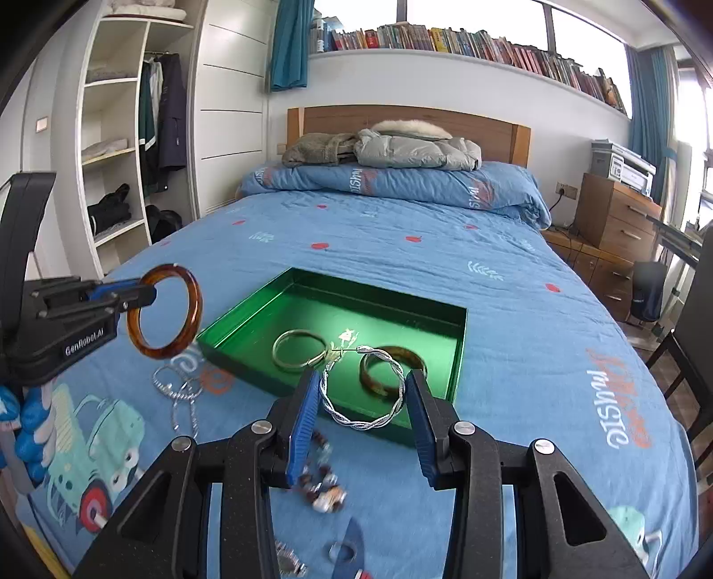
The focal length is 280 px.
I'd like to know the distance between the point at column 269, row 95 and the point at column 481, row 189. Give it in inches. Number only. 62.7
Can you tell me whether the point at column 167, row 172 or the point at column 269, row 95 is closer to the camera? point at column 167, row 172
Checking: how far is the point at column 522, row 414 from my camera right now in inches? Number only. 9.9
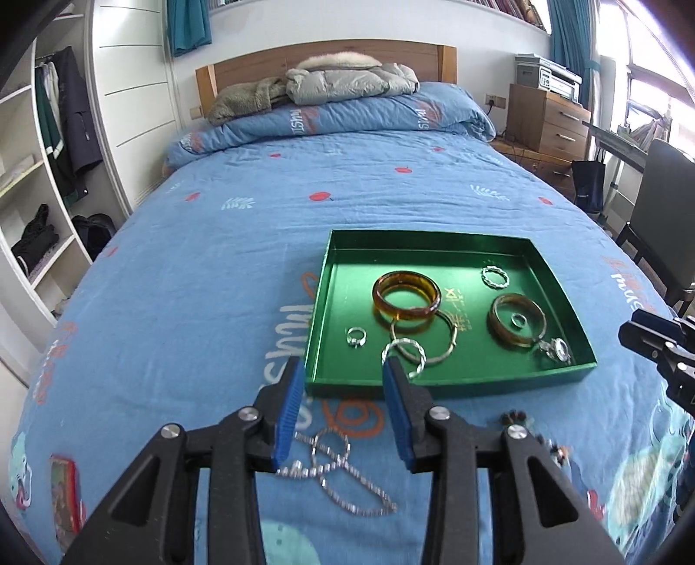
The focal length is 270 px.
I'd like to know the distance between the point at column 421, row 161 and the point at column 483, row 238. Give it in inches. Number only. 17.5
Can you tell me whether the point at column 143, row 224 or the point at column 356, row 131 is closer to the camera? point at column 143, row 224
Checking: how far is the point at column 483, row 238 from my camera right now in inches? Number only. 13.0
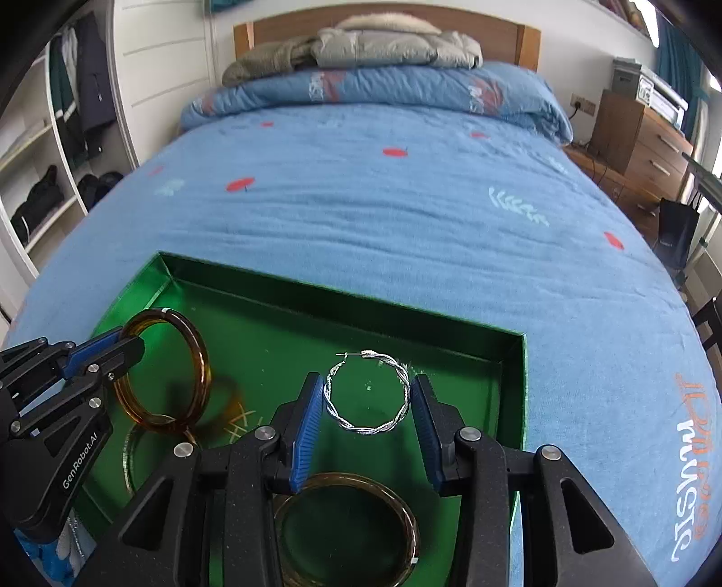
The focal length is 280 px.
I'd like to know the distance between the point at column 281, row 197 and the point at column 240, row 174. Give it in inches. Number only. 5.4
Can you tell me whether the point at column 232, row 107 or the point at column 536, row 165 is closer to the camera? point at column 536, row 165
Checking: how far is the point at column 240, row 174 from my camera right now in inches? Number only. 14.5
